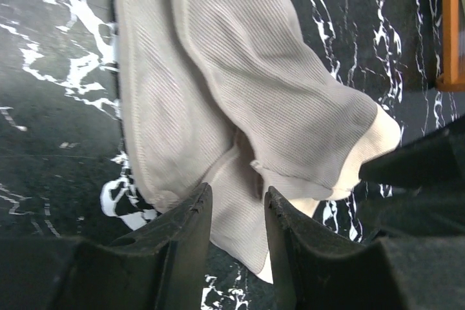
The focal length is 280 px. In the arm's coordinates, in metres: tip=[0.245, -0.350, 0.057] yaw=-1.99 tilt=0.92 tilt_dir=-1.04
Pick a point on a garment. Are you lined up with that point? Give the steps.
Garment: at (243, 121)
Where the gripper would land if lowered vertically: (200, 176)
Offset right in the picture ~ 0.026 m
Offset up in the picture ~ 0.036 m
Picture right, in the arm's axes = (cos(yaw), sin(yaw)) = (cos(-1.99), sin(-1.99)) = (-0.407, -0.913)
Picture up, in the arm's axes = (-sin(yaw), cos(yaw)) = (0.913, -0.407)
Move = offset right * picture right + offset up * picture up = 0.026 * (-0.407, -0.913) + 0.036 * (0.913, -0.407) = (0.022, -0.038) m
Goal = tip + move = (0.245, -0.350) + (0.022, -0.038) = (0.267, -0.388) m
Length of the move = sqrt(0.022**2 + (-0.038)**2) = 0.044 m
Lined up (within 0.02 m)? 0.044 >= 0.02, so no
